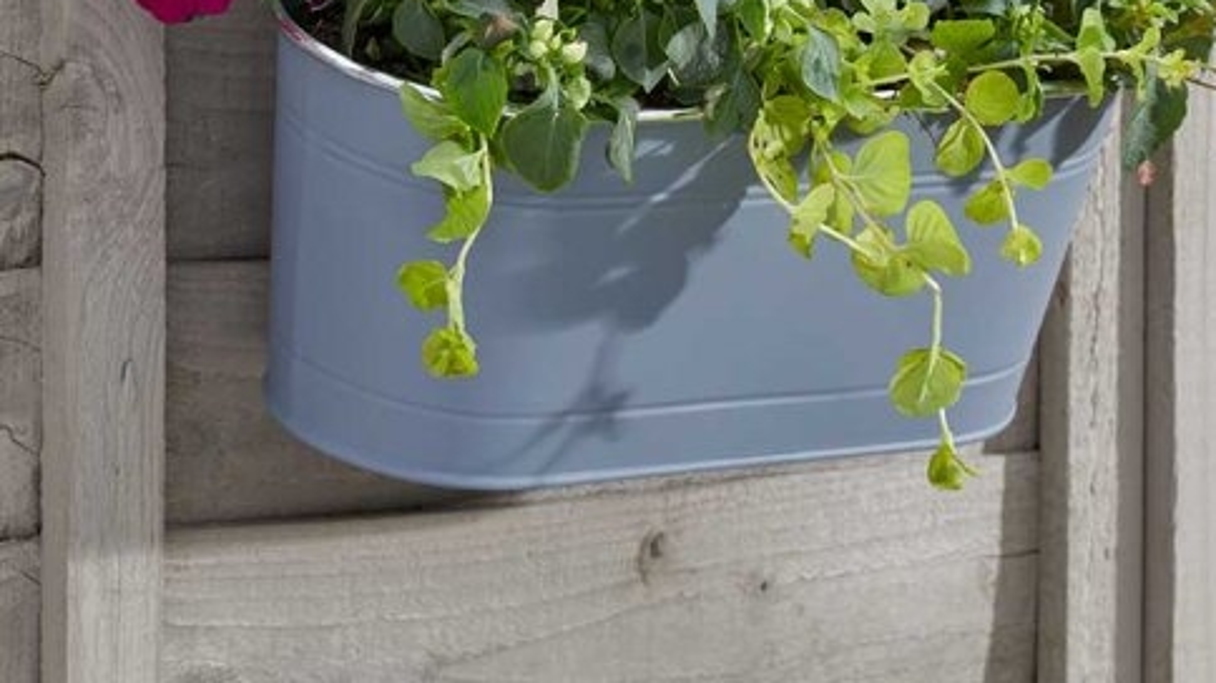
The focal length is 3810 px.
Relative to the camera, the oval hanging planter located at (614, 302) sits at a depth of 4.4 feet.
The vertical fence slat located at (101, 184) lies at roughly 4.6 feet from the camera.
